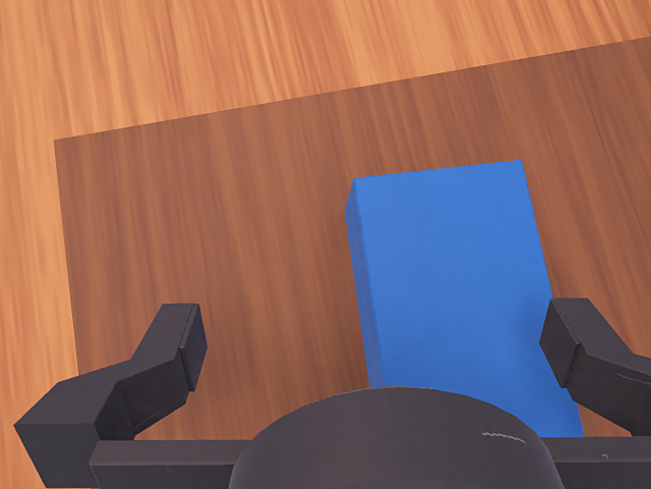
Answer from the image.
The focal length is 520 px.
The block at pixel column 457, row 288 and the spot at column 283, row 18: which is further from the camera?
the spot at column 283, row 18
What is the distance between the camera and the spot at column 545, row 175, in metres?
0.238 metres
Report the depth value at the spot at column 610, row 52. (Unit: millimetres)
254 millimetres
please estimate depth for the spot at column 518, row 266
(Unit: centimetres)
18.3 centimetres
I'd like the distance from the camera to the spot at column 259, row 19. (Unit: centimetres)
25.1 centimetres
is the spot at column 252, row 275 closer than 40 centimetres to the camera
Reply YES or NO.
YES
